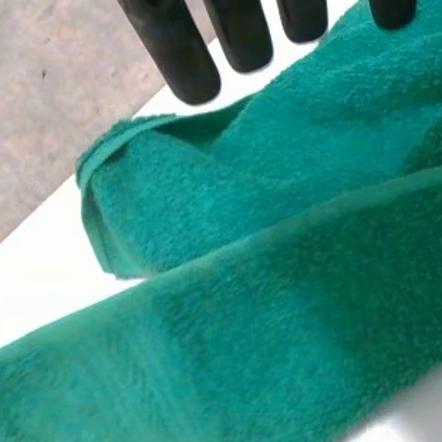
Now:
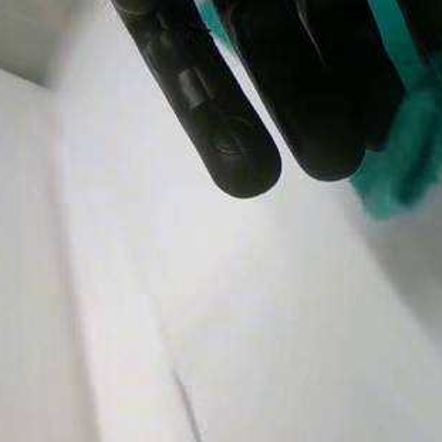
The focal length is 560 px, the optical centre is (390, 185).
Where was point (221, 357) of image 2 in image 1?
out of view
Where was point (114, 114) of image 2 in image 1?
out of view
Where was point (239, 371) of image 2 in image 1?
out of view
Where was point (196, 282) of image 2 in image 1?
out of view
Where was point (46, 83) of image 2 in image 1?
out of view
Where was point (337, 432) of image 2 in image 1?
out of view
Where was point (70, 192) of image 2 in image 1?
out of view
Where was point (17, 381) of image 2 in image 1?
out of view
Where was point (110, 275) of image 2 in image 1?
out of view
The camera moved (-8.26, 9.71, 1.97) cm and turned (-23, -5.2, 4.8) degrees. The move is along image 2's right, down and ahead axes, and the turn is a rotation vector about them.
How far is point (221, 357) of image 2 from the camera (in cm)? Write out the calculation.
Match in image 1: out of view, so can't triangulate
Estimated depth ≈ 25.8 cm
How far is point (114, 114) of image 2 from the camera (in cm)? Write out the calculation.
Match in image 1: out of view, so can't triangulate
Estimated depth ≈ 46.8 cm
